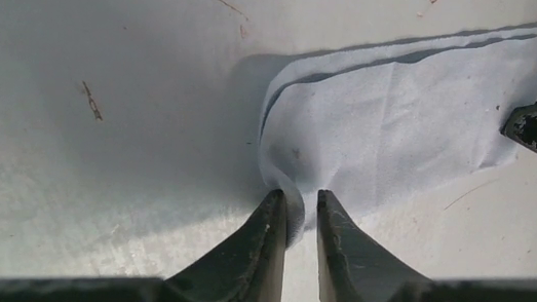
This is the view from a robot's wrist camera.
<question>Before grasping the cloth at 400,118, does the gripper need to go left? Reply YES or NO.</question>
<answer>NO</answer>
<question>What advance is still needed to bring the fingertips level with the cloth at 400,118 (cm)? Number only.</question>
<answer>2.8</answer>
